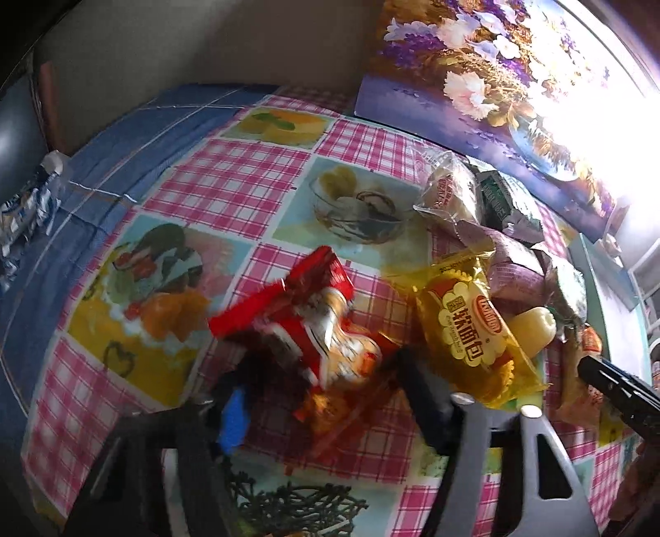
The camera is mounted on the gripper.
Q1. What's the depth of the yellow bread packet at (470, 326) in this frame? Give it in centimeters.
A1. 10.6 cm

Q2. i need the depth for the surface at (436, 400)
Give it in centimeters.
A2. 7.2 cm

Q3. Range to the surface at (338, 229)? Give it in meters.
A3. 0.186 m

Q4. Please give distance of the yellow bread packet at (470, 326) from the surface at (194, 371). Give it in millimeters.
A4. 144 mm

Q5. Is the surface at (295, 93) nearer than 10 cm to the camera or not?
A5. no

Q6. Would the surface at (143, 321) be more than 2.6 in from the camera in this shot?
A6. yes

